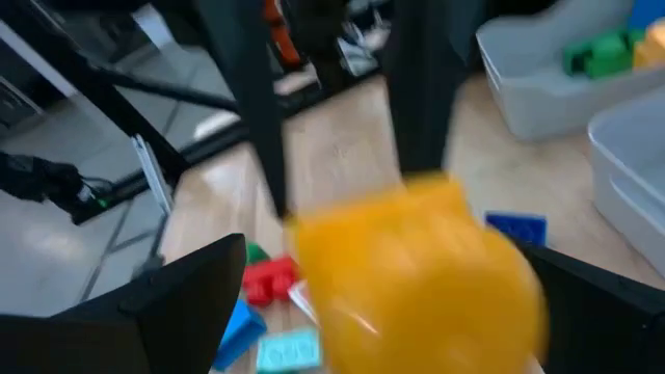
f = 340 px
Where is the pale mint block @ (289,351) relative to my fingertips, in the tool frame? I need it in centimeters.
Left: 5.1 centimeters; down: 19.0 centimeters; forward: 13.7 centimeters

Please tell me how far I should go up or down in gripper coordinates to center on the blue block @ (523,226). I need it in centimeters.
Down: 7.2 centimeters

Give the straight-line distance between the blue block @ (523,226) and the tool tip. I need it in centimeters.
22.5 centimeters

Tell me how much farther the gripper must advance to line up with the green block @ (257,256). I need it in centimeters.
23.8 centimeters

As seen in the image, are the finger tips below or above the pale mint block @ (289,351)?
Above

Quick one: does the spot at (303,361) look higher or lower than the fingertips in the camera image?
Lower

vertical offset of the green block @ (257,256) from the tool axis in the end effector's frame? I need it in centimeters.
Down: 15.2 centimeters

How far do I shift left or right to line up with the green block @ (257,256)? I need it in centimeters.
Left: 9.9 centimeters

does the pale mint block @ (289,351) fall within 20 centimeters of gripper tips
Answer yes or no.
No

